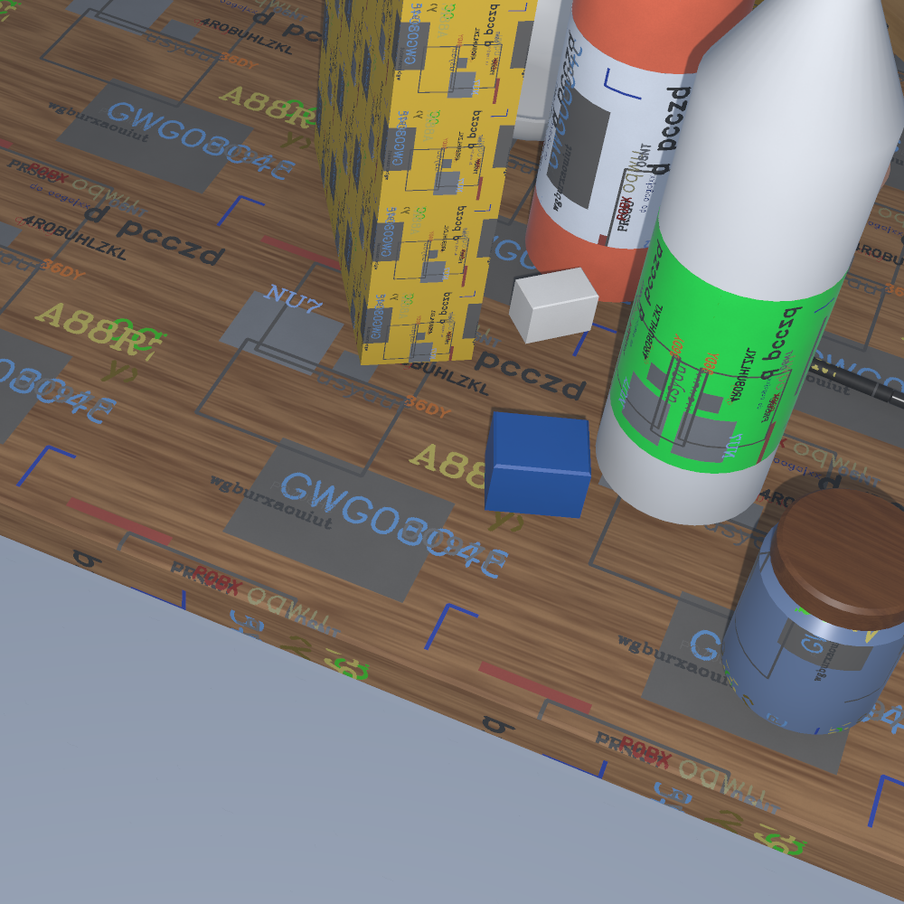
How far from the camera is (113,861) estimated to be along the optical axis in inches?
61.70

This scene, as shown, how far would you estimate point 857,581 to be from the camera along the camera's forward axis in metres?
0.735

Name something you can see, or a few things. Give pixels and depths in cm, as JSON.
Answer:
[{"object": "block", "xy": [553, 305], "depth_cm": 92.4}]

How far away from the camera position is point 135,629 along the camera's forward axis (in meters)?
1.733

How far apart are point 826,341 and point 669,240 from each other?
23.4 cm

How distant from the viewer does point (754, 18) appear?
70.3 centimetres

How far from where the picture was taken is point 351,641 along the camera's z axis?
802mm

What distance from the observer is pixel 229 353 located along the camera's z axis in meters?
0.910

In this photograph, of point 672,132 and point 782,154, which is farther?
point 672,132

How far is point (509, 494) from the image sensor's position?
0.850 m

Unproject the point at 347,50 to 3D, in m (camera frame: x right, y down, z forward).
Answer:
(-0.053, -0.205, 0.893)

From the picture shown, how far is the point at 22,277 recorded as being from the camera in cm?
92.7

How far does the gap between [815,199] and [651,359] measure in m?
0.127

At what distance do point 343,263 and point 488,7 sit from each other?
226mm

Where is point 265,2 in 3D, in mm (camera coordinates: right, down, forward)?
(-119, -286, 1114)

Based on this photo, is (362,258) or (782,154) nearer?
(782,154)

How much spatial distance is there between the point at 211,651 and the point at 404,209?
0.967 m

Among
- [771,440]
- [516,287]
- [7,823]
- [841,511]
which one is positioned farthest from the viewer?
[7,823]
